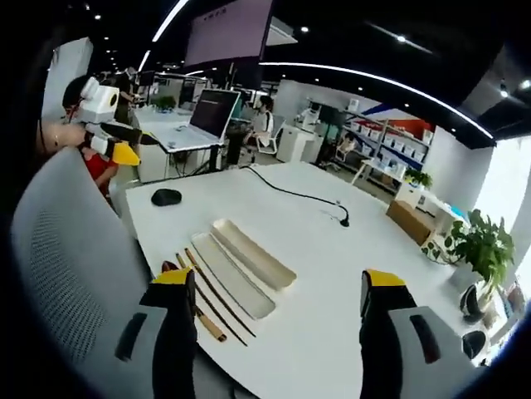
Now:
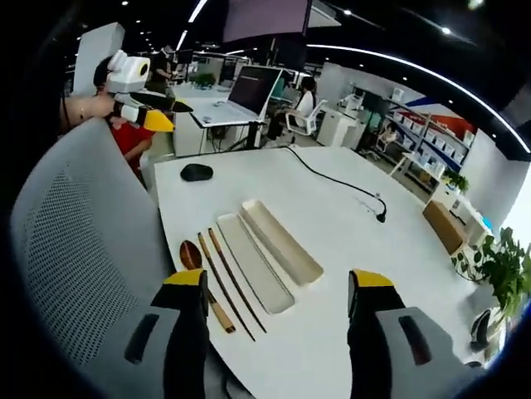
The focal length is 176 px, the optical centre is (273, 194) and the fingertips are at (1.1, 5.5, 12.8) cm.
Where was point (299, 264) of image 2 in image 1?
[273, 272]
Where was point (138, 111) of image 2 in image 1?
[107, 143]
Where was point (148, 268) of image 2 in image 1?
[128, 290]
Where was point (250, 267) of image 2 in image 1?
[229, 280]
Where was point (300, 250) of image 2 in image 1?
[273, 260]
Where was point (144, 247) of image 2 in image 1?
[123, 271]
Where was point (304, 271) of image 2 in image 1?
[279, 278]
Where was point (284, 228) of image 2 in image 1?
[255, 242]
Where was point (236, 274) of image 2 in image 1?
[217, 288]
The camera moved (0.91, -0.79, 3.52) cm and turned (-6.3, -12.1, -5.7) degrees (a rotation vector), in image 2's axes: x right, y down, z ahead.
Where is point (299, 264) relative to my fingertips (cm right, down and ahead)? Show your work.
In image 1: (273, 272)
Lens distortion: too large to triangulate
Depth by eye ≈ 33.4 cm
Right of the camera ≈ 5.3 cm
Down from the camera ≈ 14.2 cm
From the fingertips = (right, down, depth) - fingertips = (5.3, 14.2, 33.4) - (1.1, 5.5, 12.8) = (4.2, 8.7, 20.6) cm
Would the fingertips close on that exact spot? no
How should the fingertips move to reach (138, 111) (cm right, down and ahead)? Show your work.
In image 1: (107, 143)
Lens distortion: too large to triangulate
Depth by eye ≈ 16.6 cm
Right of the camera ≈ -18.6 cm
Down from the camera ≈ -11.3 cm
From the fingertips = (right, down, depth) - fingertips = (-18.6, -11.3, 16.6) - (1.1, 5.5, 12.8) = (-19.7, -16.8, 3.8) cm
Would the fingertips close on that exact spot? no
